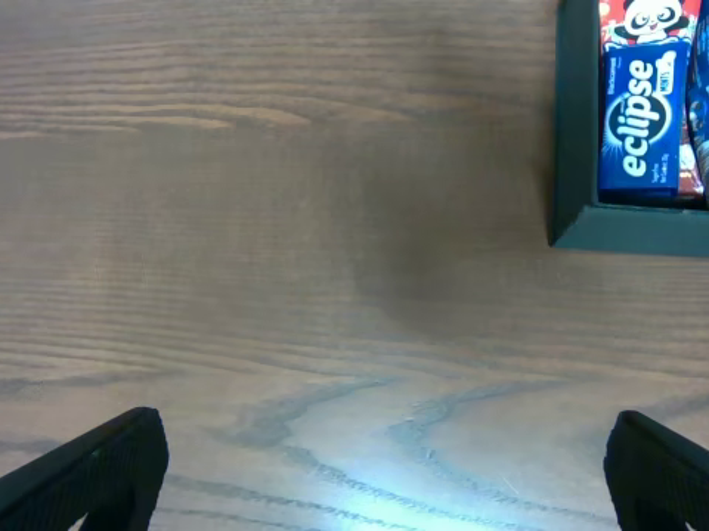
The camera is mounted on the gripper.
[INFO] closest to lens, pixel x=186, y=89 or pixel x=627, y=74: pixel x=627, y=74
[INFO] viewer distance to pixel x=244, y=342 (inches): 13
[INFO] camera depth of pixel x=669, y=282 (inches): 11
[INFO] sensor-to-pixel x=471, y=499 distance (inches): 11
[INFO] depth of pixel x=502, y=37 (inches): 13
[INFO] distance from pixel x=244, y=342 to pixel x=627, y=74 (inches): 11
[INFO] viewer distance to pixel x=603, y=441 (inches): 11
